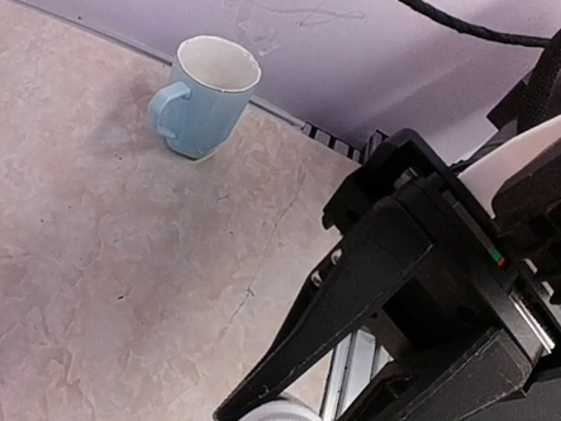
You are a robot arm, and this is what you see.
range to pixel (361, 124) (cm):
63.8
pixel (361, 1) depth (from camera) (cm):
50.5
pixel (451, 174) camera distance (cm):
13.5
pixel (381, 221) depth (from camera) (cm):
12.5
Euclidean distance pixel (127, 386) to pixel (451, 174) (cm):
29.3
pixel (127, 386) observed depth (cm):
31.8
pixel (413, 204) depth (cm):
12.6
